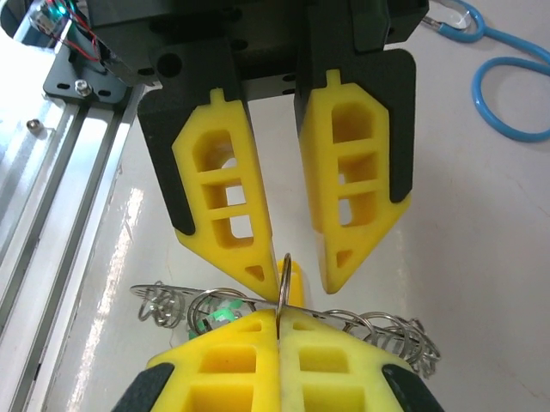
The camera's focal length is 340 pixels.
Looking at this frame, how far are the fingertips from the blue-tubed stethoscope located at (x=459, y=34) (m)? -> 0.431
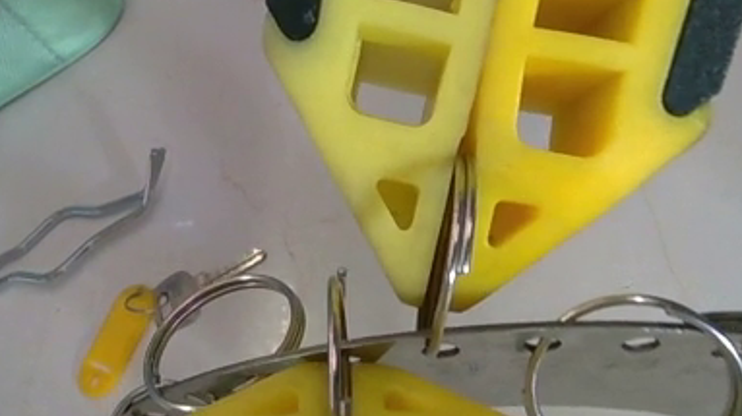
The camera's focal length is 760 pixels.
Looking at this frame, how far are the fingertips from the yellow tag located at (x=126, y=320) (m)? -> 0.248
